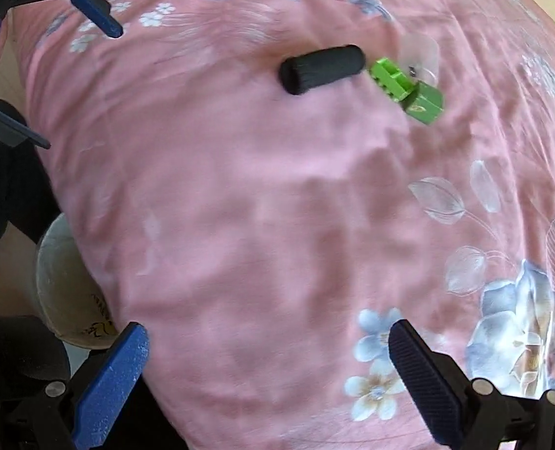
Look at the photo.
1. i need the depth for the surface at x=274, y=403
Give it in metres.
approx. 0.17 m
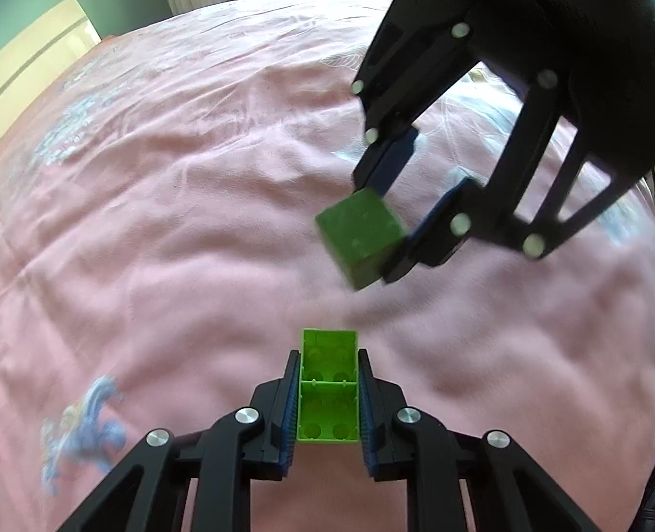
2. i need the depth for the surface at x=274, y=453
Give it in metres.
approx. 0.06 m
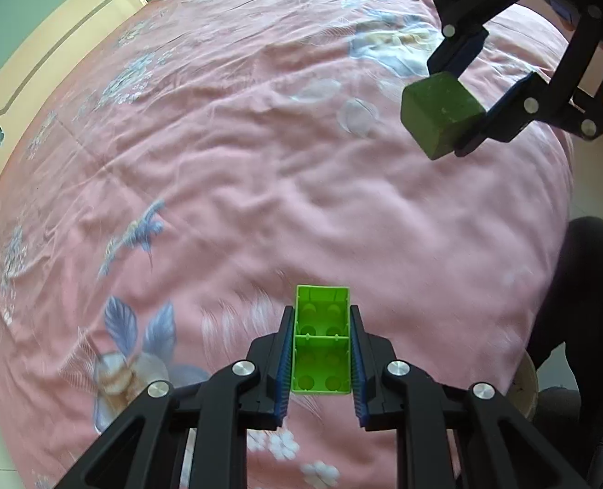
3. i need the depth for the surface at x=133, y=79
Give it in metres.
approx. 0.54 m
